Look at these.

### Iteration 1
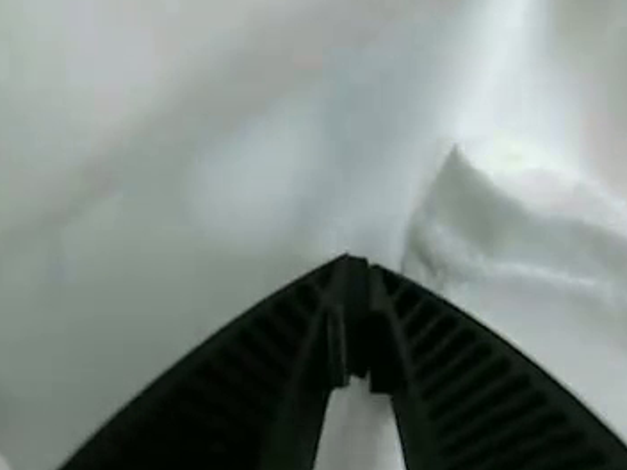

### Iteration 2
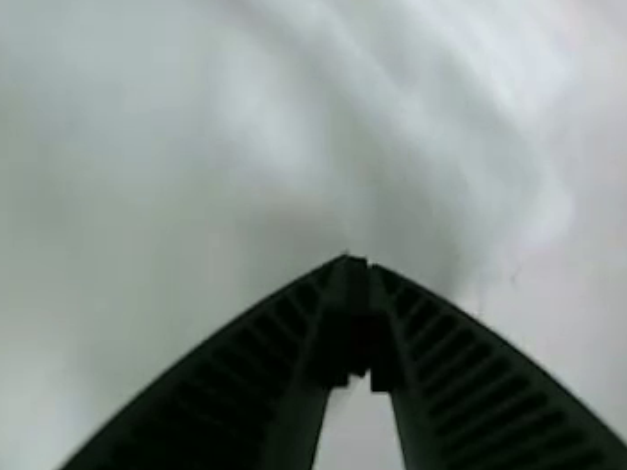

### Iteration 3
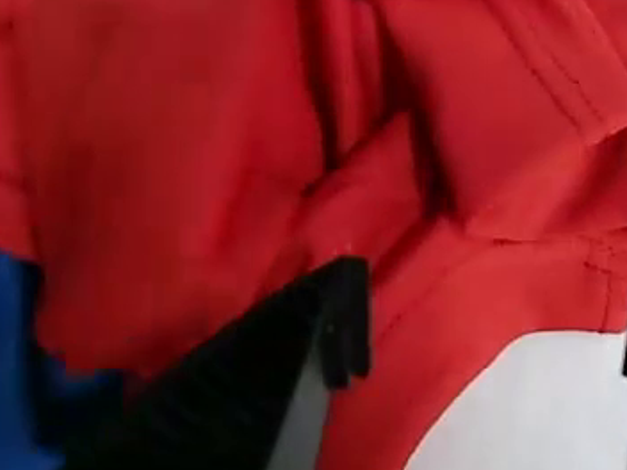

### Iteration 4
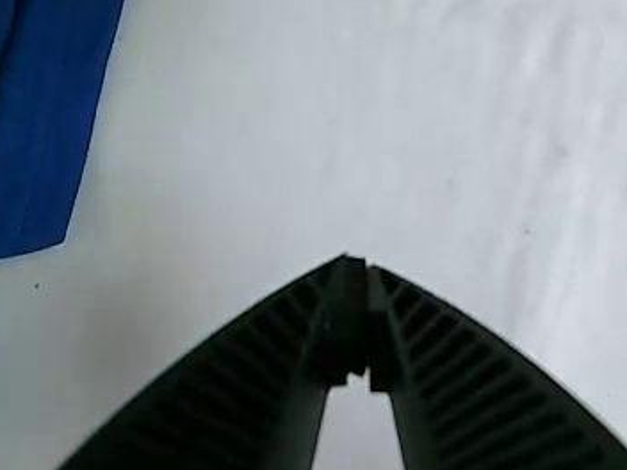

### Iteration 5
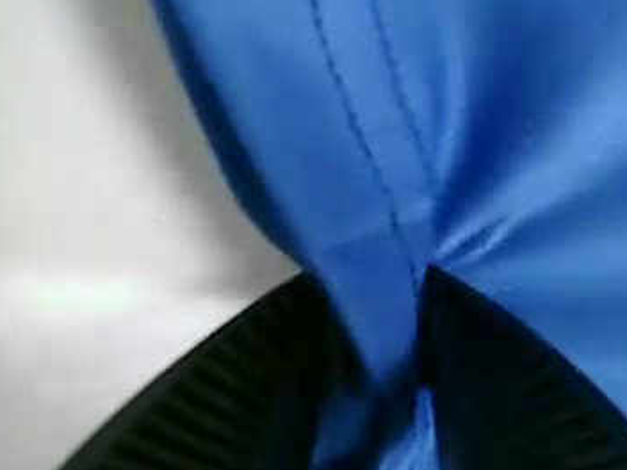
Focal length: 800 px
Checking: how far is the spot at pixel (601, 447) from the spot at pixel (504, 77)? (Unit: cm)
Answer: 5.5
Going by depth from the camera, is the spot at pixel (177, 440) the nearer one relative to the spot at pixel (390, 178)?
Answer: yes
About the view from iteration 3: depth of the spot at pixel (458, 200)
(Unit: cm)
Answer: 17.1
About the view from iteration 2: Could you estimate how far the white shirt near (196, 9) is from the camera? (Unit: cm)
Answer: 14.9
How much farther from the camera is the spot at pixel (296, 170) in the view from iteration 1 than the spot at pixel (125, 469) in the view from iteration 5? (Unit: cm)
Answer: 5.6
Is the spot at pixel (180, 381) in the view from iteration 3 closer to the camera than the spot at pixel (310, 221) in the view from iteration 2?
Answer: yes
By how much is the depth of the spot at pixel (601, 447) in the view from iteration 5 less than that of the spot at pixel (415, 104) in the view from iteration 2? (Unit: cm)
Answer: 6.3
